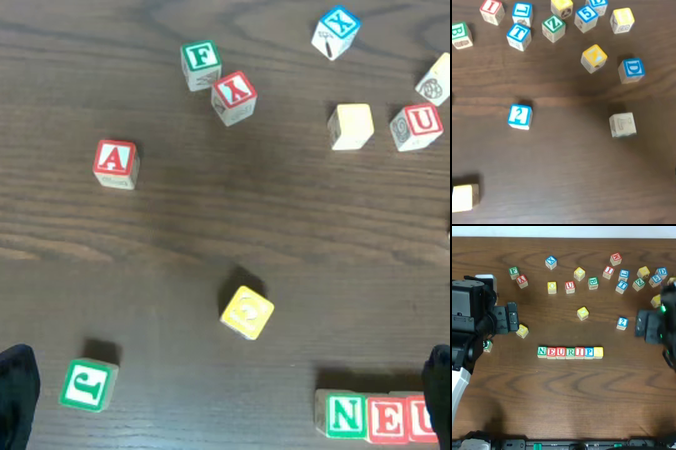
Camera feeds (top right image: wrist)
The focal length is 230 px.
In the wrist camera view, aligning the jaws with the pale end cube near column 464, row 197 takes a move of 12.6 cm left and 17.1 cm down.
The pale end cube near column 464, row 197 appears at a camera distance of 29.4 cm.
